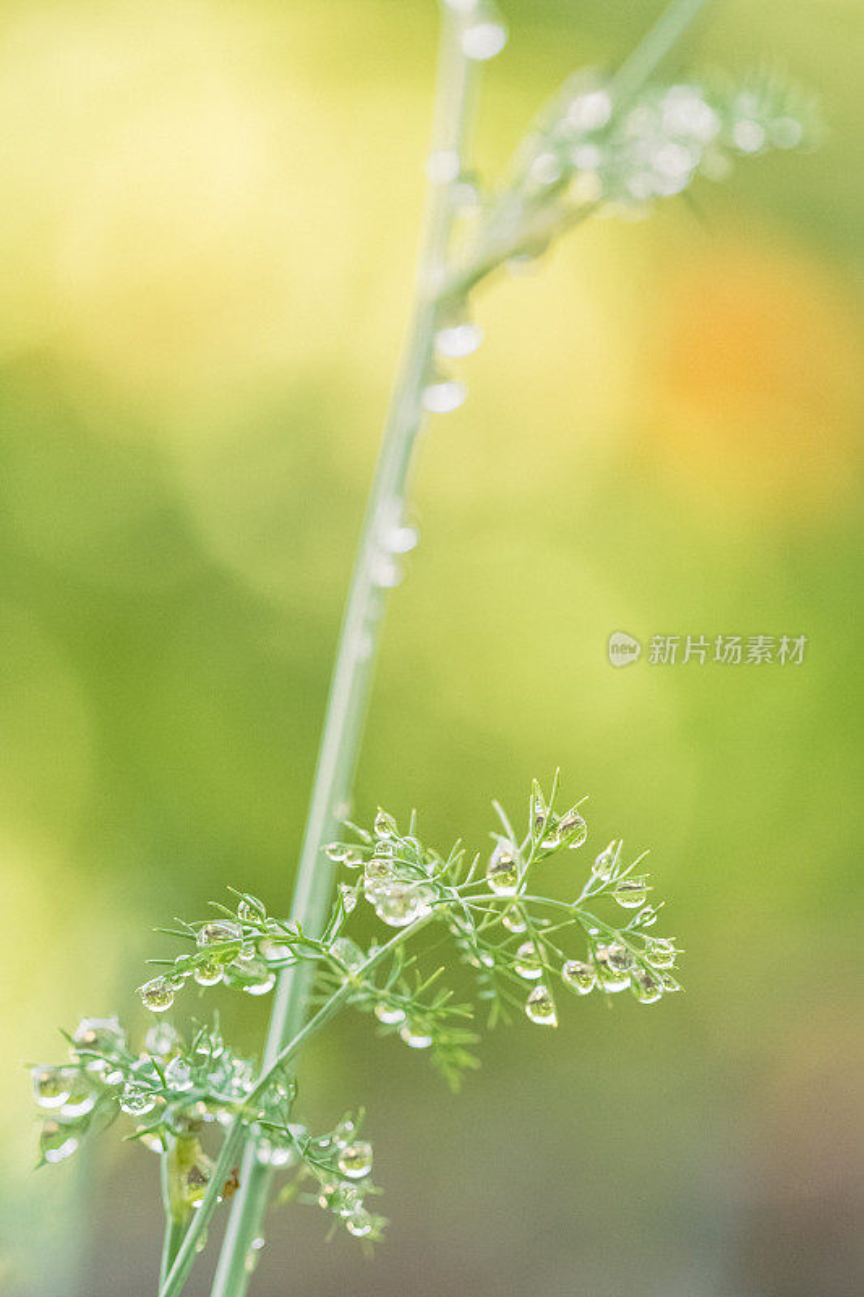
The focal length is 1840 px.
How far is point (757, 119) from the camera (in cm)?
23.1
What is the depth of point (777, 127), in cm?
23.1
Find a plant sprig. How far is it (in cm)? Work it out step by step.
Pixel: (359, 981)
Endpoints: (42, 1151), (641, 860)
Size in pixels = sqrt((641 - 42)^2 + (1151 - 860)^2) = 666 px
Real size ≈ 6.5 cm
Depth = focal length * real size / size in pixels = 1840 * 6.5 / 666 = 18.0 cm
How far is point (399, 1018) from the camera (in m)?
0.177
